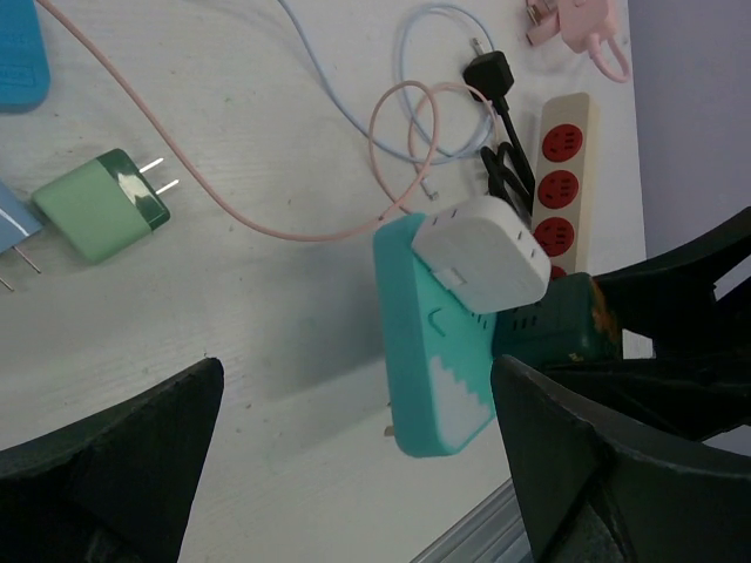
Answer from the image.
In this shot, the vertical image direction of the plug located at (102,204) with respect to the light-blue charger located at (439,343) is up.
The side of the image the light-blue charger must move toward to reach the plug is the left.
